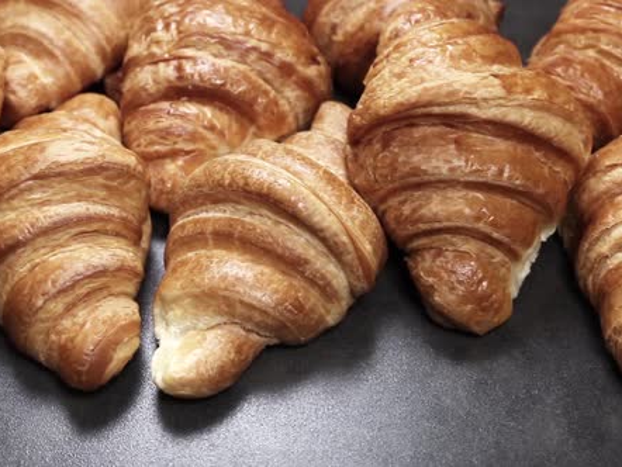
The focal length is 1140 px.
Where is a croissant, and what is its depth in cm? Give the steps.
Location: (58, 238)
Opposite edges: (49, 114), (75, 387)
Size in pixels = √((75 - 49)² + (387 - 114)²) = 274 px
True size ≈ 11.5 cm
Depth = focal length · true size / size in pixels = 1140 · 11.5 / 274 = 47.8 cm
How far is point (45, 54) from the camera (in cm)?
54.8
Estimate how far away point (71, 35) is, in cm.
55.0
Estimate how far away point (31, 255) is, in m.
0.475
